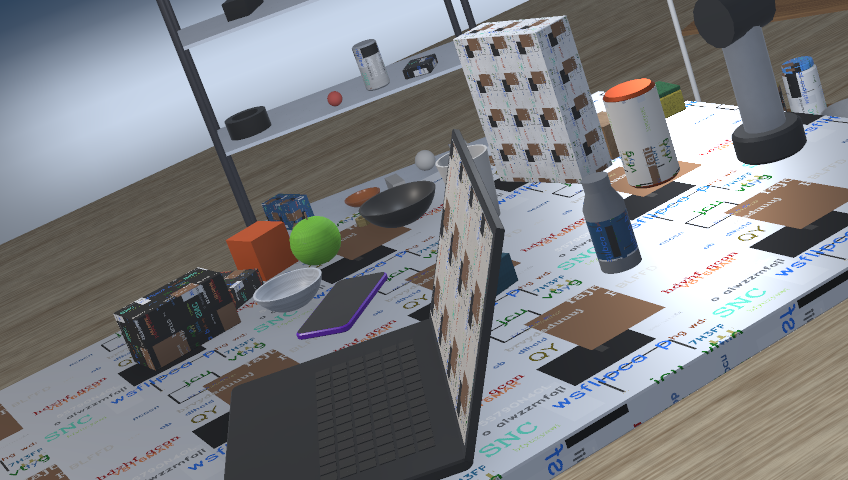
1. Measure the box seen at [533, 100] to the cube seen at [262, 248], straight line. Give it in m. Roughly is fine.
0.4
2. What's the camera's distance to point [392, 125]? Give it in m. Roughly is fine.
5.9
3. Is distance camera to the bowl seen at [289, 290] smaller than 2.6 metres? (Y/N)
Y.
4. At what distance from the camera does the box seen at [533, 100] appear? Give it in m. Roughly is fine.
1.9
